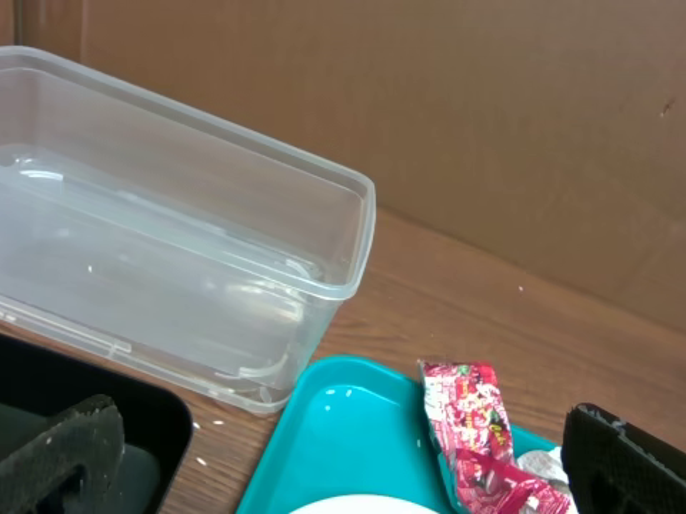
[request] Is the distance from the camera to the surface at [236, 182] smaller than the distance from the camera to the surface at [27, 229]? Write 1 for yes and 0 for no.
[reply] 0
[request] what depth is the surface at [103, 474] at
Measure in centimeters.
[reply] 8.9
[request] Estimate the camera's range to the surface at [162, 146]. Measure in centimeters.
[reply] 40.4
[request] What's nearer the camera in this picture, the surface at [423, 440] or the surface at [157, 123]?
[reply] surface at [423, 440]
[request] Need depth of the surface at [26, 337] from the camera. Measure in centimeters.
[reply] 27.8
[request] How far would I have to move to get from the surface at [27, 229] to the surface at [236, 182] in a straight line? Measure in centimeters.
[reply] 18.2
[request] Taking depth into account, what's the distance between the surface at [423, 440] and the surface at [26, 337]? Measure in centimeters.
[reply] 26.1
